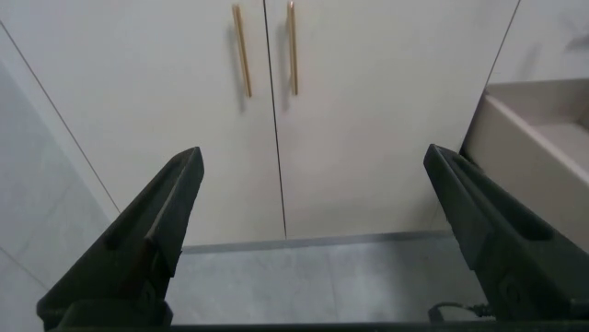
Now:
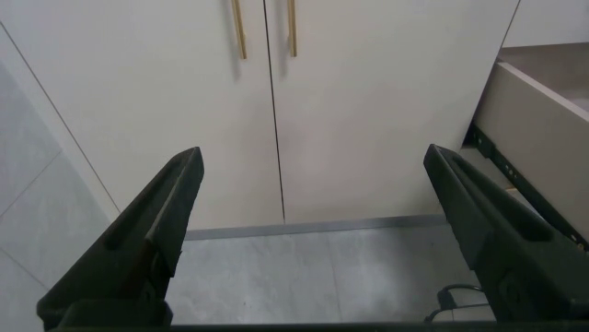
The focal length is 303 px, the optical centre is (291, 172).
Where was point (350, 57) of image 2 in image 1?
[347, 92]
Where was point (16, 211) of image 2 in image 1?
[38, 236]
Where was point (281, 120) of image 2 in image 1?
[283, 147]
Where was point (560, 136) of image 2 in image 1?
[539, 171]
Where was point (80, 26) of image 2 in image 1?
[99, 67]
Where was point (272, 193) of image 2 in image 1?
[275, 212]
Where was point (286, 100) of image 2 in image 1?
[288, 129]
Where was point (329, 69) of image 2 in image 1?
[328, 103]
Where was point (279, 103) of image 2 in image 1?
[281, 133]
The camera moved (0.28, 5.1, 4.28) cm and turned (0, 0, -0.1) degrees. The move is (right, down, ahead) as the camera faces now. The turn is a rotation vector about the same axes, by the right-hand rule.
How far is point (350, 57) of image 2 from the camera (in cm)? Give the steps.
In image 1: (347, 92)
Lens distortion: small
Without the rotation = (347, 92) rotated by (0, 0, 0.1) degrees = (347, 92)
Shift in y = 92 - 57 = 35 px
Pixels from centre = 92 - 172 = -80 px
Depth = (focal length * move down - pixels from centre * move ahead) / shift = (303 * 5.1 - (-80) * 4.28) / 35 = (1545.3 - (-342.4)) / 35 = 1887.7 / 35 = 53.9 cm
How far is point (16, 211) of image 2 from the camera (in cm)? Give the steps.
In image 1: (38, 236)
Lens distortion: small
Without the rotation = (38, 236) rotated by (0, 0, 0.1) degrees = (38, 236)
Shift in y = 236 - 211 = 25 px
Pixels from centre = 236 - 172 = 64 px
Depth = (focal length * move down - pixels from centre * move ahead) / shift = (303 * 5.1 - 64 * 4.28) / 25 = (1545.3 - 273.92) / 25 = 1271.38 / 25 = 50.9 cm
